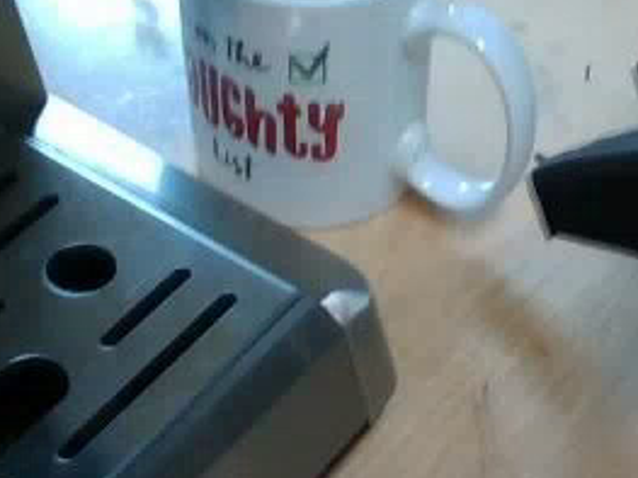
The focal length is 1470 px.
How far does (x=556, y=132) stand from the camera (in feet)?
1.75

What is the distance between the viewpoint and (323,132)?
18.14 inches

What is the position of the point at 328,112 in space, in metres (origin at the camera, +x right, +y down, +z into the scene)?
(0.003, -0.039, 0.455)

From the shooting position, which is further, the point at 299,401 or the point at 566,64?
the point at 566,64

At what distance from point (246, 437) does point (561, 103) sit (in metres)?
0.22

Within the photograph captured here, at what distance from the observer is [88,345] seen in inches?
15.15

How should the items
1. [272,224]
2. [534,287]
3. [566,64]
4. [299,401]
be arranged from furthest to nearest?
[566,64]
[534,287]
[272,224]
[299,401]

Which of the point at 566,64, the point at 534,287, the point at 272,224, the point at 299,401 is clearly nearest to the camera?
the point at 299,401

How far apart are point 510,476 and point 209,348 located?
10.2 centimetres

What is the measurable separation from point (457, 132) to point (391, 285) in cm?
7.9

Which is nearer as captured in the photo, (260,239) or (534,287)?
(260,239)

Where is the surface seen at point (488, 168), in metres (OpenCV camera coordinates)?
(0.060, -0.025, 0.517)

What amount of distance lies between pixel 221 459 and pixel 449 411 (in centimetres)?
9.7

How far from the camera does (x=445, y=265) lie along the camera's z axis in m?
0.48

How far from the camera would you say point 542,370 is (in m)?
0.45

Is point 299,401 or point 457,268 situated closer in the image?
point 299,401

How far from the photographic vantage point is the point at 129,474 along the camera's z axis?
0.36 m

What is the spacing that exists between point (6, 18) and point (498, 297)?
0.17m

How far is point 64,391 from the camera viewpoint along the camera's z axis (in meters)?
0.38

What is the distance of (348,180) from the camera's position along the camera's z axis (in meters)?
0.48

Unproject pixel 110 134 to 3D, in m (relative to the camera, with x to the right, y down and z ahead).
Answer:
(-0.061, -0.030, 0.447)

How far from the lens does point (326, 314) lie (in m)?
0.40

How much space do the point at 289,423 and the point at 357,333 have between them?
0.03 m
